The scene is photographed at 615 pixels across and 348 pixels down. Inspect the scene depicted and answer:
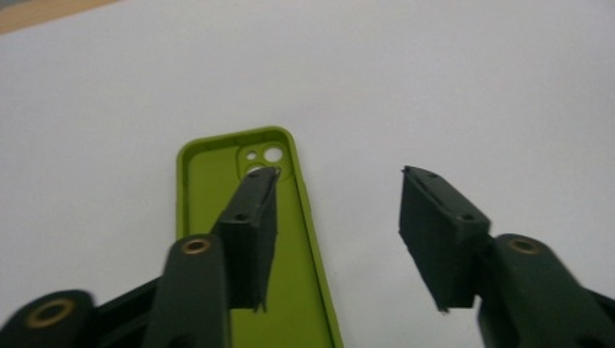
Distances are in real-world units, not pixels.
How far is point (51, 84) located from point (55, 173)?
93 mm

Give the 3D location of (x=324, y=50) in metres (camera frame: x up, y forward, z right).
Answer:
(0.106, 0.268, 0.014)

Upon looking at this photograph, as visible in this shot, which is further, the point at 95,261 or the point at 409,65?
the point at 409,65

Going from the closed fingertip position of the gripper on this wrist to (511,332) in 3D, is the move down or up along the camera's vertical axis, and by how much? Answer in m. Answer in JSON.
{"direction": "down", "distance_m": 0.022}

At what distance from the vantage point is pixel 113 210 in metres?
0.195

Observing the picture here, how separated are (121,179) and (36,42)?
0.619 ft

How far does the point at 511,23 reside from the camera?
0.280m

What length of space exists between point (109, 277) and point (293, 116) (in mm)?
152

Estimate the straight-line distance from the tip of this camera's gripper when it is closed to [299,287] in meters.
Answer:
0.078

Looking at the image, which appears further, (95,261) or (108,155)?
(108,155)

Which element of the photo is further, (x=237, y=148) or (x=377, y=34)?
(x=377, y=34)

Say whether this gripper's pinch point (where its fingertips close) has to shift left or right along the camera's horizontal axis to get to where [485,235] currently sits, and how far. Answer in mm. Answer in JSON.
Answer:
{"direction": "right", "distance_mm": 30}

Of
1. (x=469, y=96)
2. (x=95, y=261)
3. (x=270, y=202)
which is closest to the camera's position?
(x=270, y=202)

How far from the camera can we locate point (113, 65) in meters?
0.264

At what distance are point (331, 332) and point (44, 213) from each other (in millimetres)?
189

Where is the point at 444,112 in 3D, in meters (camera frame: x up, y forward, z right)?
(0.045, 0.229, 0.100)

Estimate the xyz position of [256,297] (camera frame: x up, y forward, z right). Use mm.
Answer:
(-30, 77, -13)

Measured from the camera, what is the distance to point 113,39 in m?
0.283

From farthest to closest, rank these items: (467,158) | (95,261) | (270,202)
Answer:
1. (467,158)
2. (95,261)
3. (270,202)

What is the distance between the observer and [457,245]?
70 mm

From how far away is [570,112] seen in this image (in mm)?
226

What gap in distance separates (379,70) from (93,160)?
0.222 m

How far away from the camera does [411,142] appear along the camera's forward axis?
216 mm

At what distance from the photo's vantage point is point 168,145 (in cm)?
22.0

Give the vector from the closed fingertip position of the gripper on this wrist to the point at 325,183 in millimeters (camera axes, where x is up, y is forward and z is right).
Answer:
(1, 88, 2)

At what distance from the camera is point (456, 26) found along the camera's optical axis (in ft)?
0.917

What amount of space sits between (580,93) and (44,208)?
1.257 feet
